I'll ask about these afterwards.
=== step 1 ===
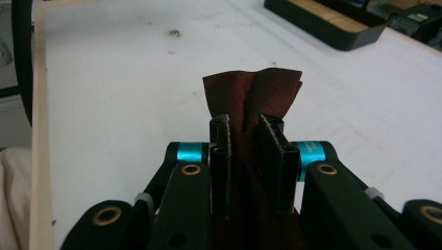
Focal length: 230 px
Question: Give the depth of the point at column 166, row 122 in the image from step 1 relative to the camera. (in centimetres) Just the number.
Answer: 21.8

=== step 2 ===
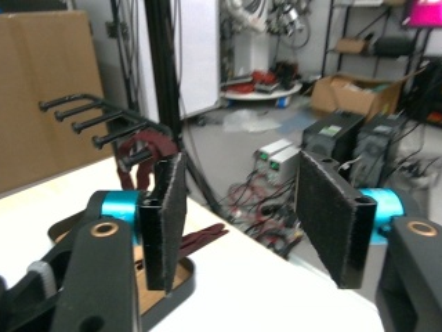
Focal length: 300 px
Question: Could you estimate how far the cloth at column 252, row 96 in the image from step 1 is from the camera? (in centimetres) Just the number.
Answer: 13.1

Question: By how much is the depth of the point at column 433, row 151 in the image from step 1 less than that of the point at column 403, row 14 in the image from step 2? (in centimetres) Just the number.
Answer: 101.7

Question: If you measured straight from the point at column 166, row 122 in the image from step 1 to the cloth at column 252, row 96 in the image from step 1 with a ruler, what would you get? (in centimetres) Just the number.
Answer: 11.3

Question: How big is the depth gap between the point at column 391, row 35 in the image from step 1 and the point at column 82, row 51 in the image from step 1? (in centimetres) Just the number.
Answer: 8.8

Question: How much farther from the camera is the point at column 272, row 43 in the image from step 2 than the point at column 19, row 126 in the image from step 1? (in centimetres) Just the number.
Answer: 233.9

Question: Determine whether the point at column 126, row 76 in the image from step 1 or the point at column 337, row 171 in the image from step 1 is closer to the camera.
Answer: point at column 337, row 171 in the image from step 1

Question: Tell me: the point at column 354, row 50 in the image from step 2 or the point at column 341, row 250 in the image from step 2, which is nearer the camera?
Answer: point at column 341, row 250 in the image from step 2

